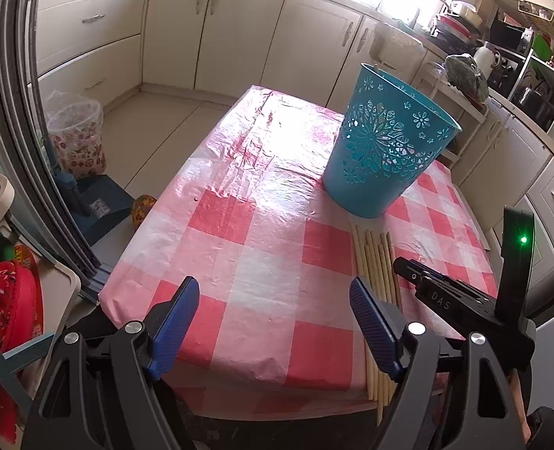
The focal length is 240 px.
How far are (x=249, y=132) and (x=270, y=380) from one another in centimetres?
30.5

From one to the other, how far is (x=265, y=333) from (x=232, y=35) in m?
1.25

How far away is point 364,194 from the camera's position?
255mm

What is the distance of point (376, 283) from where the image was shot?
0.22m

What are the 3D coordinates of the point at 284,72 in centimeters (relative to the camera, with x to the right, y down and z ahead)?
(4.1, -76.5, 101.7)

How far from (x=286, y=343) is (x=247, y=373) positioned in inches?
1.51

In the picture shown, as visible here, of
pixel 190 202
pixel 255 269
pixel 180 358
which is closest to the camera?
pixel 180 358

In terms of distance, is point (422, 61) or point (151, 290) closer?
point (151, 290)

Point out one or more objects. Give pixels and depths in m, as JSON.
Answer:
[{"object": "teal cut-out bucket", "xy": [386, 140], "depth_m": 0.199}]

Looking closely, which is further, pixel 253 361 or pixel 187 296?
pixel 253 361

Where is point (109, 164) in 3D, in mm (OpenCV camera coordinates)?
(-674, -240, 761)

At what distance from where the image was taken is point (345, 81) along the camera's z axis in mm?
999

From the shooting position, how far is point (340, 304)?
0.651 ft

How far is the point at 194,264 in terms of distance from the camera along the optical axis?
182 mm

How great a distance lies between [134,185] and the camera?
743mm

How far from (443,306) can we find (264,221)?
17.9cm

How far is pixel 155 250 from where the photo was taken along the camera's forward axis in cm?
17.6

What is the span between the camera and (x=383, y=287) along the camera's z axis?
21.9cm
